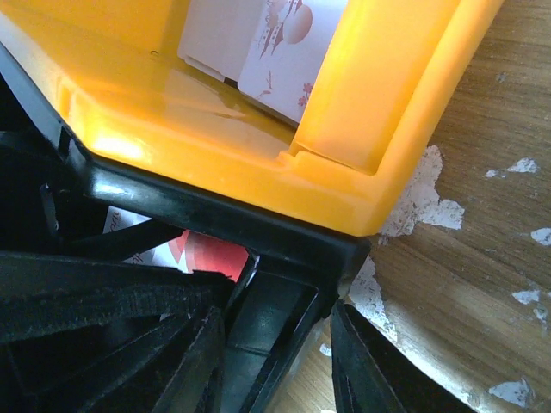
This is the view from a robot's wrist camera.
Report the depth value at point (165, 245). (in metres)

0.171

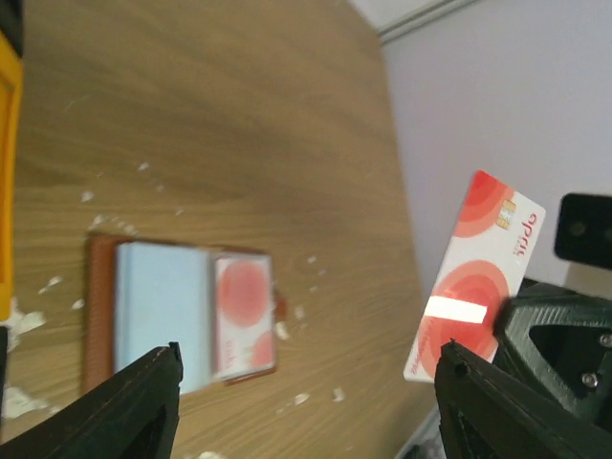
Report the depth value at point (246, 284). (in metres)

0.309

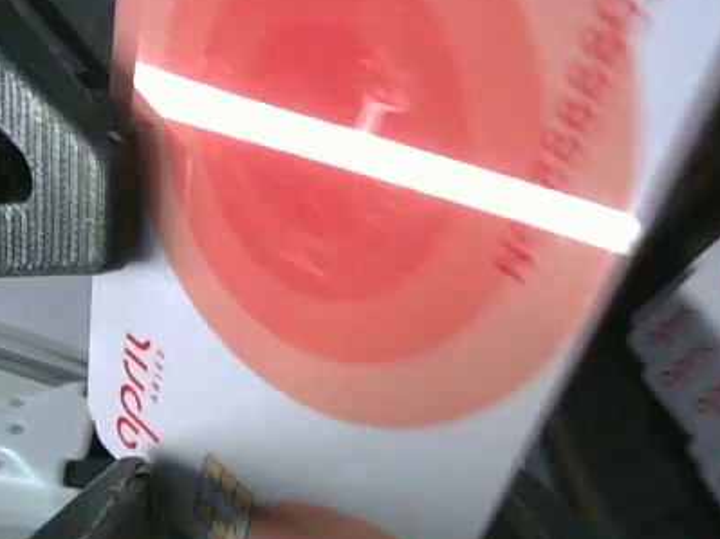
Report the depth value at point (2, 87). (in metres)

0.079

